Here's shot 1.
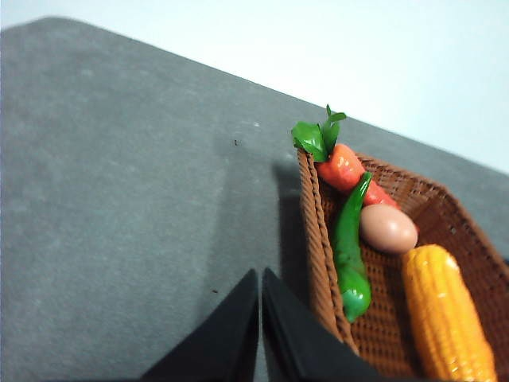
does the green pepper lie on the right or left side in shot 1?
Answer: Right
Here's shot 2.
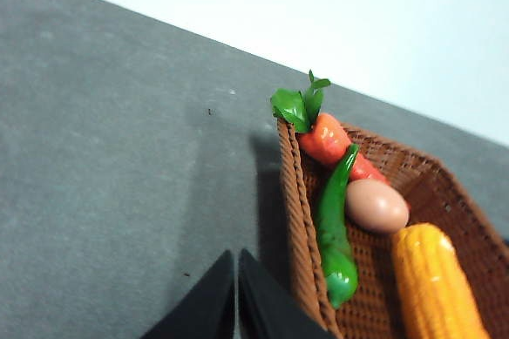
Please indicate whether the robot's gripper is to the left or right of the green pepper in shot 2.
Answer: Left
